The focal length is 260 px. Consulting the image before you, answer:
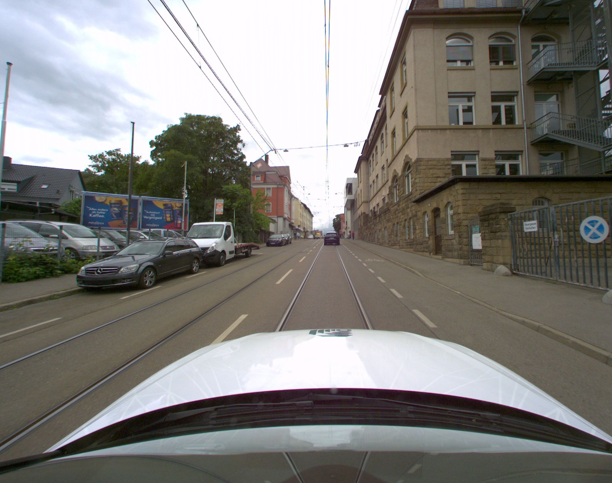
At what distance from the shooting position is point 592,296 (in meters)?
4.95

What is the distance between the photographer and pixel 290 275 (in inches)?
376

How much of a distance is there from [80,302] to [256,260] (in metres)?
8.70

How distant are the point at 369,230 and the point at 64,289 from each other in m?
32.0

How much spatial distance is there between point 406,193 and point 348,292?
1465cm

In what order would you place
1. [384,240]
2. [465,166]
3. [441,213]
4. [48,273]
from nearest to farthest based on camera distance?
[48,273] < [441,213] < [465,166] < [384,240]

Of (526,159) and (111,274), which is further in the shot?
(526,159)

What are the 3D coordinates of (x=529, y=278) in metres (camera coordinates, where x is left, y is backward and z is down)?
(-6.64, -7.19, 1.08)

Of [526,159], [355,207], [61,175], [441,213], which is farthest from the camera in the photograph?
[355,207]

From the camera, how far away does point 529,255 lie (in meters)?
10.1

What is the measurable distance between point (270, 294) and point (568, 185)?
13.0 metres

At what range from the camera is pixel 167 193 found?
26619mm

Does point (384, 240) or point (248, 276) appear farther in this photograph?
point (384, 240)

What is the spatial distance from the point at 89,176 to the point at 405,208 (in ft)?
156

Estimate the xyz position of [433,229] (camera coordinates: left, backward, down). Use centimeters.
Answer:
(-688, -1334, -63)

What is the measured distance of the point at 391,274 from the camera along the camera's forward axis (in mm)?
9305

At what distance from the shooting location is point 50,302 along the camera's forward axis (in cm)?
706

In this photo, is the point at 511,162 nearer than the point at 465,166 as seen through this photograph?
Yes

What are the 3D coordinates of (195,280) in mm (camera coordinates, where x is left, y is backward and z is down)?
(3657, -9096, 1287)

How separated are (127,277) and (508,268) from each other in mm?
11402

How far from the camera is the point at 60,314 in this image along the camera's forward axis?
5817 mm

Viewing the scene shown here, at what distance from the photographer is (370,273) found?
31.8 ft

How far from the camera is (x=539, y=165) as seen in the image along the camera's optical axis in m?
15.0
